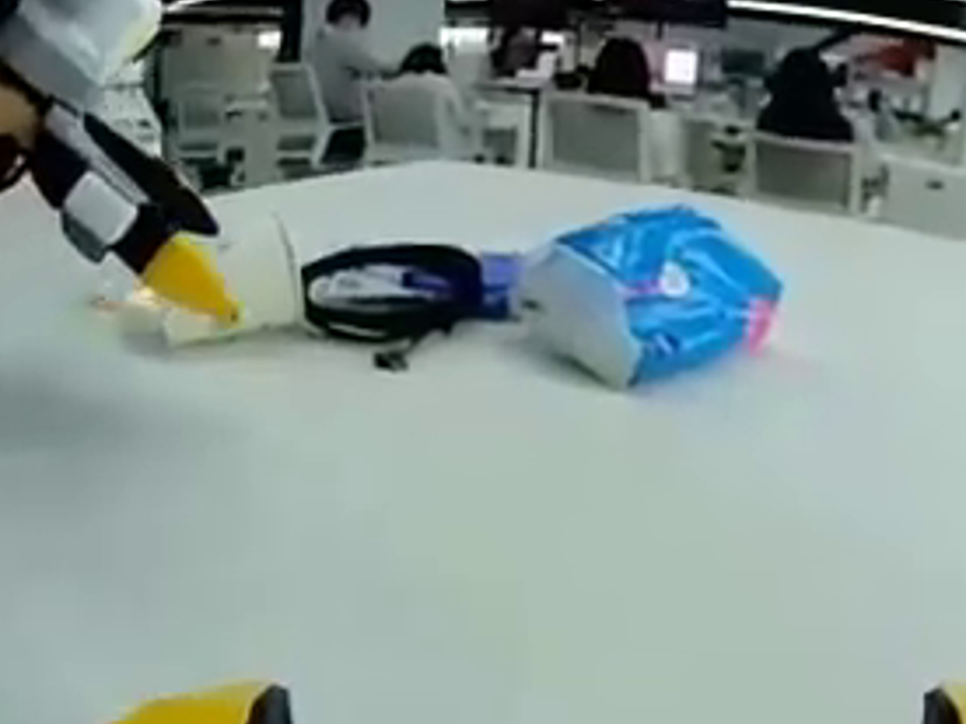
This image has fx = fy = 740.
I'm about to grab the blue tissue pack. How wide is it?
Answer:
approximately 0.099 metres
distance camera the blue tissue pack
Answer:
approximately 0.402 metres
